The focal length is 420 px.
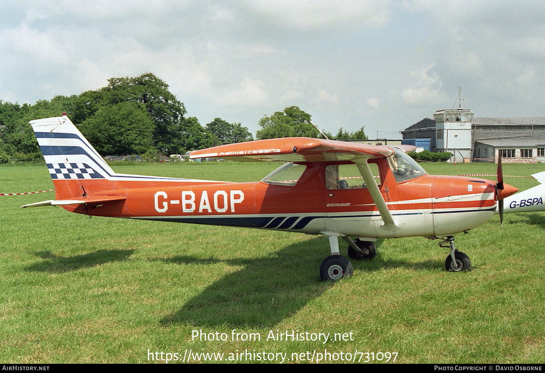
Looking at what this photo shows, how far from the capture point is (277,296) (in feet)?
19.9

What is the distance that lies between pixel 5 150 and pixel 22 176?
144ft

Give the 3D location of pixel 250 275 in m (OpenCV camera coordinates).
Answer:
(-0.38, 1.53, 7.21)

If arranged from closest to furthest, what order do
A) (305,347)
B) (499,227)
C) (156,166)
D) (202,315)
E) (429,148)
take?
(305,347) → (202,315) → (499,227) → (156,166) → (429,148)

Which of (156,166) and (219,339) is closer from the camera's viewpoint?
(219,339)

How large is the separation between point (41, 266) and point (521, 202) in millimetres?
10596

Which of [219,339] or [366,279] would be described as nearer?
[219,339]

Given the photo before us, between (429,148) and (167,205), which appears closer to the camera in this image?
(167,205)

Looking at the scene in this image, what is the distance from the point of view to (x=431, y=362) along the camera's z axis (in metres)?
4.20

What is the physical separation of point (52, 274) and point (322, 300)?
4856mm

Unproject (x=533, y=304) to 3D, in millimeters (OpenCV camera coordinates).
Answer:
(3459, 1562, 5523)

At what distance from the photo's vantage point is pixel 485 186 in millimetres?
6719

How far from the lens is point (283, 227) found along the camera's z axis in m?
7.34

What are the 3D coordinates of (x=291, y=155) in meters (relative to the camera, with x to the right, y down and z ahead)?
(0.28, -0.45, 5.98)

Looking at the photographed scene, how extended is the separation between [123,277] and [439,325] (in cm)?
508

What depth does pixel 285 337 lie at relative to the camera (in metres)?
4.76

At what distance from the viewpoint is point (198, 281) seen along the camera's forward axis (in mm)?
6945

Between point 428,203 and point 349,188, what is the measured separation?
1.27 meters

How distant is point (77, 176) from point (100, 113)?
2701 inches

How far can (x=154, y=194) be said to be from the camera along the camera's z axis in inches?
301

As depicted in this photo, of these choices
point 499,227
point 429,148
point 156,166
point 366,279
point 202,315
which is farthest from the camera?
point 429,148

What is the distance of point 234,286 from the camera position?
655cm

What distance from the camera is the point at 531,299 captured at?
5695mm
